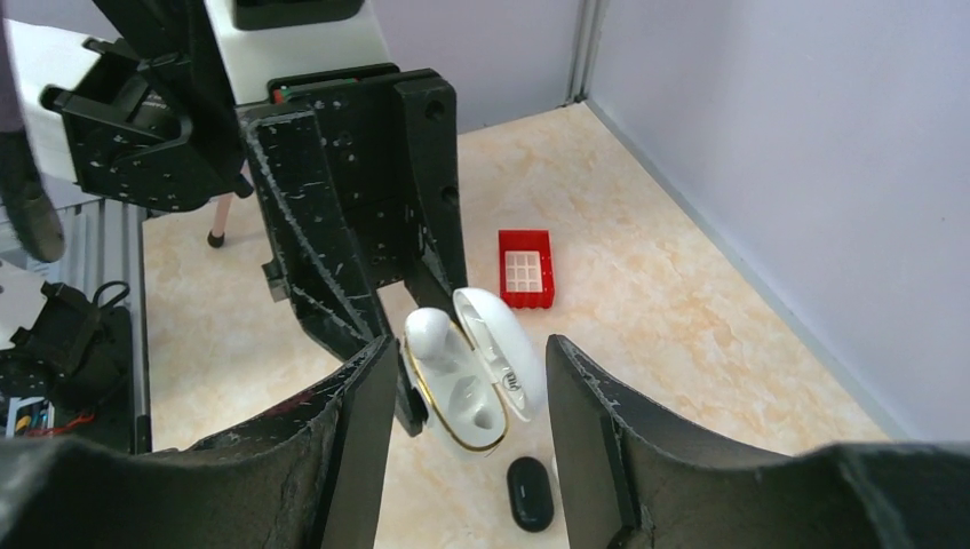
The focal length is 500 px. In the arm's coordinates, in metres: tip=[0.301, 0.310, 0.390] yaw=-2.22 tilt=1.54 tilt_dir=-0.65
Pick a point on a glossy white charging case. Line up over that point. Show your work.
Glossy white charging case: at (476, 371)
Where the gripper would land: (470, 379)
Error right in the picture ≈ 0.003 m
Error up in the picture ≈ 0.003 m
Picture right, in the arm's axes = (cos(yaw), sin(yaw)) = (cos(-2.22), sin(-2.22)) = (-0.605, -0.797)
Picture up, in the arm's axes = (-sin(yaw), cos(yaw)) = (0.797, -0.605)
Move = error right × picture right + error up × picture up = 0.003 × (-0.605, -0.797) + 0.003 × (0.797, -0.605) = (0.001, -0.004) m
Goal = tip + move = (0.301, 0.310) + (0.001, -0.004) = (0.302, 0.306) m
Distance to move = √(0.001² + (-0.004)²) = 0.004 m
Lined up before the move (within 0.02 m)? 0.004 < 0.02, so yes
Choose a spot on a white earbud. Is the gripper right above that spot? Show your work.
White earbud: at (429, 323)
Where the gripper would land: (470, 379)
Error right in the picture ≈ -0.014 m
Error up in the picture ≈ 0.017 m
Picture right, in the arm's axes = (cos(yaw), sin(yaw)) = (cos(-2.22), sin(-2.22)) = (-0.605, -0.797)
Picture up, in the arm's axes = (-sin(yaw), cos(yaw)) = (0.797, -0.605)
Move = error right × picture right + error up × picture up = -0.014 × (-0.605, -0.797) + 0.017 × (0.797, -0.605) = (0.022, 0.001) m
Goal = tip + move = (0.301, 0.310) + (0.022, 0.001) = (0.323, 0.311) m
Distance to move = √(0.022² + 0.001²) = 0.022 m
Lined up (within 0.02 m)? 0.022 ≥ 0.02, so no
